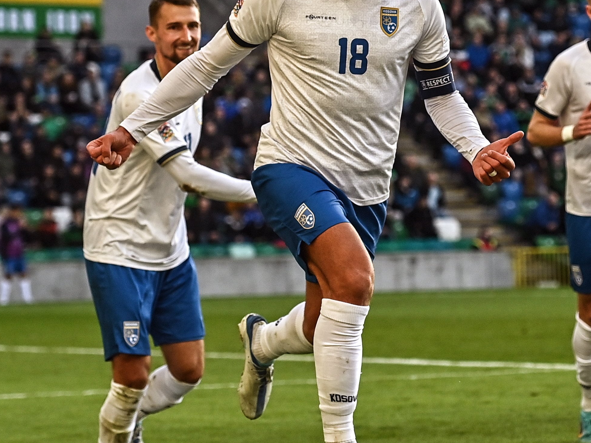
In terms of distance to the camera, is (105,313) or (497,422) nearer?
(105,313)

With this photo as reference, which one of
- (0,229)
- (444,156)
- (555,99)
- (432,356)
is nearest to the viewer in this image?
(555,99)

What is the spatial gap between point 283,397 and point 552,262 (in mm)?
19986

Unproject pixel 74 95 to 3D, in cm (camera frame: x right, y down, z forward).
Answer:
(-435, -250, 3395)

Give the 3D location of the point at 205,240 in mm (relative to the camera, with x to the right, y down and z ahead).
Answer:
(-1660, 343, 31611)

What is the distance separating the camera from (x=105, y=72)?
118 ft

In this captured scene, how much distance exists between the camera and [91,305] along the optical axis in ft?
96.5

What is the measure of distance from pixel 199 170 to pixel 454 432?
3.24 m

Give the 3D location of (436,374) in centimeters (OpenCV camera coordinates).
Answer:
(124, 134, 1497)

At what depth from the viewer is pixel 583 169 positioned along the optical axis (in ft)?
33.0

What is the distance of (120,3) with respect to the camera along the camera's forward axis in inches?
1586

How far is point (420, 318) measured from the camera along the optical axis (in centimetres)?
2322

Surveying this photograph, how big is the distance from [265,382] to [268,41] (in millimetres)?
1807

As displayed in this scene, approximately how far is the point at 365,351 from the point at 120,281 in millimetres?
9326

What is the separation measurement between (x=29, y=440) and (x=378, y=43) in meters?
5.24

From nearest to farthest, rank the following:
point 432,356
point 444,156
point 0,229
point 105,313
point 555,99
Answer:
point 105,313
point 555,99
point 432,356
point 0,229
point 444,156

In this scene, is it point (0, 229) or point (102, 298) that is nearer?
point (102, 298)

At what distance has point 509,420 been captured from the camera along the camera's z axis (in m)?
11.1

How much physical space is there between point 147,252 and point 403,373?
7015 mm

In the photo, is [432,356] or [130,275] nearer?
[130,275]

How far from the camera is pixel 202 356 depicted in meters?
8.68

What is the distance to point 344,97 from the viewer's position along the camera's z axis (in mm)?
7063

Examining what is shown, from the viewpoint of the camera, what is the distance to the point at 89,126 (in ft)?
109
